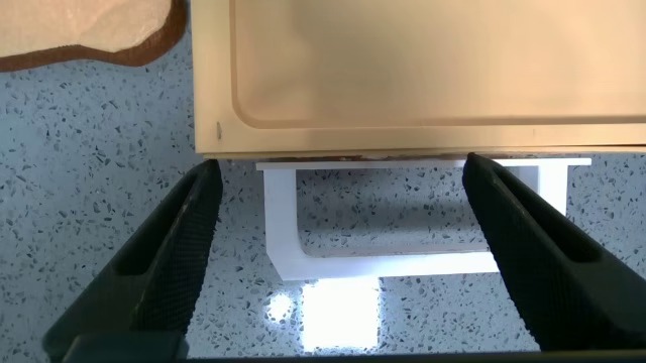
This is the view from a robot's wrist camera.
The real-world distance between the handle at (384,264) and the box at (424,61) is approximately 3.6 in.
The real-world distance between the spot at (321,294) and the spot at (211,228) is approximately 4.3 in.
The real-world distance between the spot at (288,31) and the spot at (341,27) is approximately 0.8 in.
The real-world distance between the spot at (66,317) and the spot at (536,25) is approximately 6.6 in.
The distance from the camera to the handle at (384,264) is 6.0 in.
The spot at (552,135) is at a depth of 4.7 in.
As for the box at (424,61) and the spot at (321,294), the farther away is the spot at (321,294).
